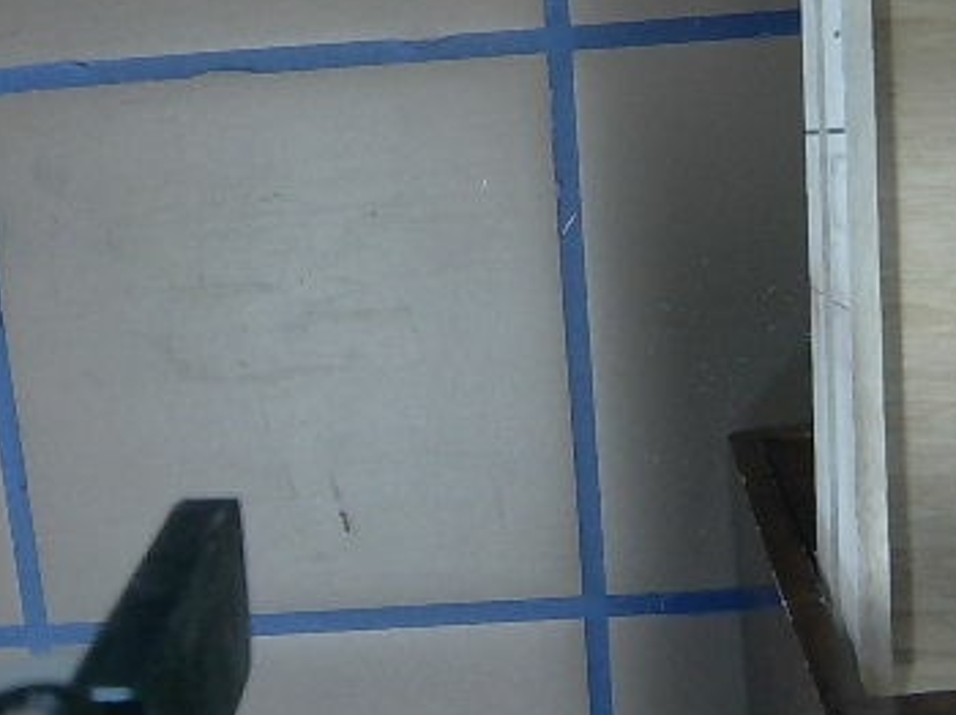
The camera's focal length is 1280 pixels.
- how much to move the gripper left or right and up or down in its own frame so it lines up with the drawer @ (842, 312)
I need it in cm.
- 7.0 centimeters right; 3.4 centimeters down
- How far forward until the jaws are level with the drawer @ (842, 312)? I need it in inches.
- 7.7 inches
